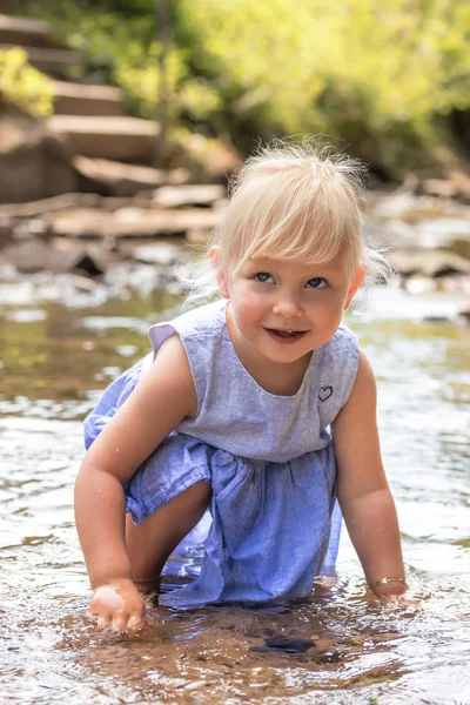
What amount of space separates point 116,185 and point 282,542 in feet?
31.3

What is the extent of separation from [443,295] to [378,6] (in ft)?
53.5

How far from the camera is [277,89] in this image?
687 inches

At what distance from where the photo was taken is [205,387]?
6.68 feet

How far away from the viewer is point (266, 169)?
199 centimetres

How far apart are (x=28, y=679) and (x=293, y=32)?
18382mm

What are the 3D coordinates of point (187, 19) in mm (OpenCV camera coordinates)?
(-732, -5127, 17109)

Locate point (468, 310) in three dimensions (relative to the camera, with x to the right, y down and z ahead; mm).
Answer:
(1251, -224, 5961)

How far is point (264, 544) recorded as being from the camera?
206 cm

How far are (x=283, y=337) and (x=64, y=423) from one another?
4.88 feet

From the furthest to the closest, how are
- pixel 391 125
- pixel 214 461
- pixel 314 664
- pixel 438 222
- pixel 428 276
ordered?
1. pixel 391 125
2. pixel 438 222
3. pixel 428 276
4. pixel 214 461
5. pixel 314 664

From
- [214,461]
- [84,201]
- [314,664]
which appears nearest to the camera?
[314,664]

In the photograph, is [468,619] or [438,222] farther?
[438,222]

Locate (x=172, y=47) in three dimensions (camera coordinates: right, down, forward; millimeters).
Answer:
(-922, -4470, 16297)

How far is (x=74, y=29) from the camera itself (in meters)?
15.5

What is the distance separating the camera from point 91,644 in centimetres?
170

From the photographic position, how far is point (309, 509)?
2.10 m

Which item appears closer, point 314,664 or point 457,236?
point 314,664

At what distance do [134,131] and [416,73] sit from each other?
1054cm

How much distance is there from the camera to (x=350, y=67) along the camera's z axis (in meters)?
20.2

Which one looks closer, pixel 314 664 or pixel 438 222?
pixel 314 664

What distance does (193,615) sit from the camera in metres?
1.91

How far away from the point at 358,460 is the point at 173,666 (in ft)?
2.12
